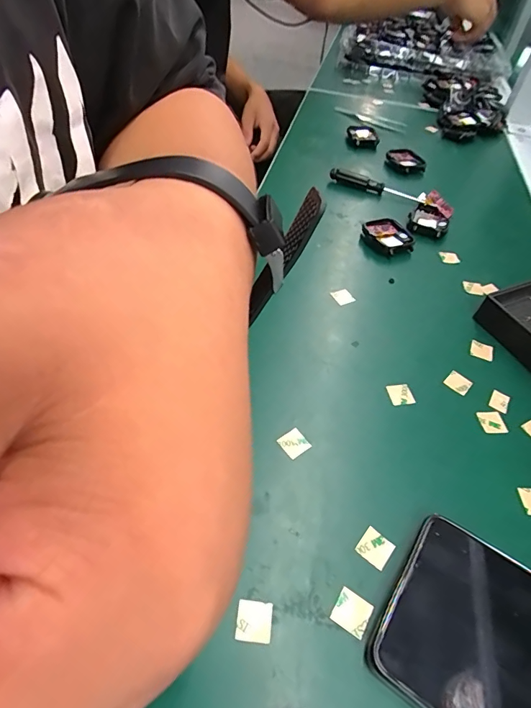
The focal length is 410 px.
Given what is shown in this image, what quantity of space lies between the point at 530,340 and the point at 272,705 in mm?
267

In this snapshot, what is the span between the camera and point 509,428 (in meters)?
0.26

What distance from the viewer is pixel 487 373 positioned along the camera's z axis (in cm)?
28.5

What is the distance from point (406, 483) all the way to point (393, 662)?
0.280 feet

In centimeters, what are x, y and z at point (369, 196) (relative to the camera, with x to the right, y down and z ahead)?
(11.3, -17.1, 44.1)

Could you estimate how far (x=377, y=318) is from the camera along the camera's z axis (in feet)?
1.04

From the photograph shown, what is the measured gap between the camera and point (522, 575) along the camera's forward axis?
19.2 cm

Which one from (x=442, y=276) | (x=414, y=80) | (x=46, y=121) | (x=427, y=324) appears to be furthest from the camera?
(x=414, y=80)

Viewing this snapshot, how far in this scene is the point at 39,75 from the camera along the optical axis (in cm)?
16.1

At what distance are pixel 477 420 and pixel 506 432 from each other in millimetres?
18

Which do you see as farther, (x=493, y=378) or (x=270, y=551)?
(x=493, y=378)

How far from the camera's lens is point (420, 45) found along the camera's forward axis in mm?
693

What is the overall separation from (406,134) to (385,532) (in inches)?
20.89

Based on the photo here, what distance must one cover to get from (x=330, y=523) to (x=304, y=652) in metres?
0.06

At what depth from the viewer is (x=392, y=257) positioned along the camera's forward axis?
1.195ft

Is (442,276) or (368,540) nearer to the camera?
(368,540)

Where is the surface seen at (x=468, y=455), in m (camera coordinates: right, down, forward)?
(0.121, 0.061, 0.243)

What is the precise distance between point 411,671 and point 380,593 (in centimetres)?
3.1

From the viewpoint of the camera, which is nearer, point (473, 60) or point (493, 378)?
point (493, 378)

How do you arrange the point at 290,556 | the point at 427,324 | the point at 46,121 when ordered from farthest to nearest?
the point at 427,324
the point at 290,556
the point at 46,121

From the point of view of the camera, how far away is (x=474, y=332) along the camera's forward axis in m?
0.31

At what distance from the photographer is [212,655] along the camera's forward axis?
0.566ft

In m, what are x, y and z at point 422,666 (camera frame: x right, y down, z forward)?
(0.064, 0.127, 0.165)
